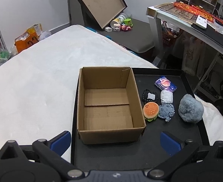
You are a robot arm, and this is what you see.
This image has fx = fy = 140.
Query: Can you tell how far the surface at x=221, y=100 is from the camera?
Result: ~64.1 cm
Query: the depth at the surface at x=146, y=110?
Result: ~39.4 cm
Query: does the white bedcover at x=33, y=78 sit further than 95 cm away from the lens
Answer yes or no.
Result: no
